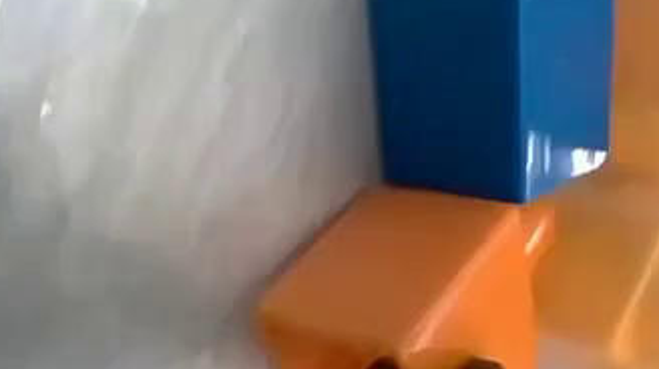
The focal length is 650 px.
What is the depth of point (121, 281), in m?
0.092
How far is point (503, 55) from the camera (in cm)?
10.5
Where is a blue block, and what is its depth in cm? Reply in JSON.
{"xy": [493, 33], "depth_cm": 10.5}
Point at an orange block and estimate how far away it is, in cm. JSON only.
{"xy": [404, 289], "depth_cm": 10.2}
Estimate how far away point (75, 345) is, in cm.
8.9
